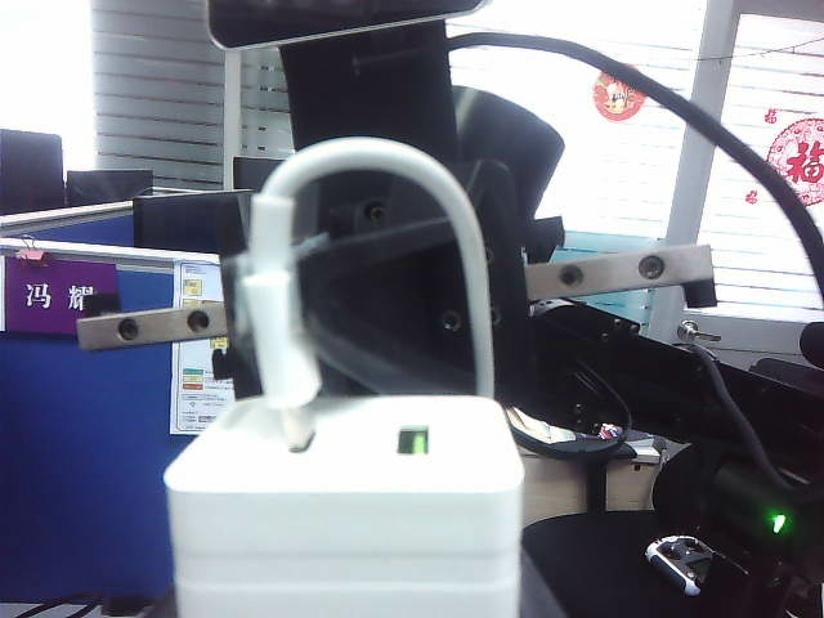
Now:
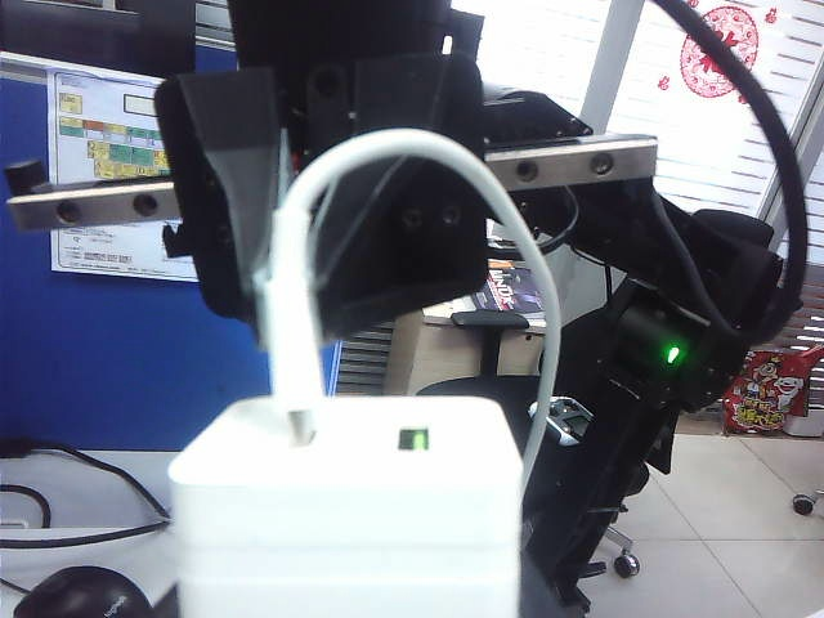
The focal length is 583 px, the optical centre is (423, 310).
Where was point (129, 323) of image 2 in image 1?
hidden
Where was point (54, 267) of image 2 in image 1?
[172, 430]
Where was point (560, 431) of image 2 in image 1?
[684, 578]
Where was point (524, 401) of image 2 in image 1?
[640, 541]
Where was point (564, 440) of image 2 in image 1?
[689, 589]
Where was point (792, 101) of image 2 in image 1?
out of view
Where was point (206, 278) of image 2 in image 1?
moved
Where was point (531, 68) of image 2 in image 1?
[610, 197]
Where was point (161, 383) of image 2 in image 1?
hidden
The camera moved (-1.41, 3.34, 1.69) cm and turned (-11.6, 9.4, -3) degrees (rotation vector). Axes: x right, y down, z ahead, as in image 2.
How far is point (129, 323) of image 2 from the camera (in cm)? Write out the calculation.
Match in image 1: hidden, so can't triangulate
Depth ≈ 68.2 cm
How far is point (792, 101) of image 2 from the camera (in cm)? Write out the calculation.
Match in image 1: out of view, so can't triangulate
Depth ≈ 198.1 cm
